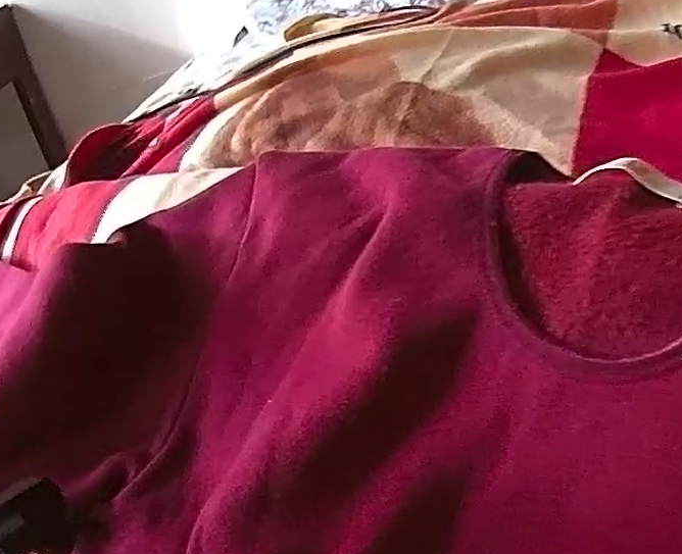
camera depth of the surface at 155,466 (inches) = 9
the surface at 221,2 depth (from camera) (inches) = 52
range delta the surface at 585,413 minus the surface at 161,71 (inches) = -52
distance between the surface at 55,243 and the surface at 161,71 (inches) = 49
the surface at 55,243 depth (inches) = 15
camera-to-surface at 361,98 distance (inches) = 15
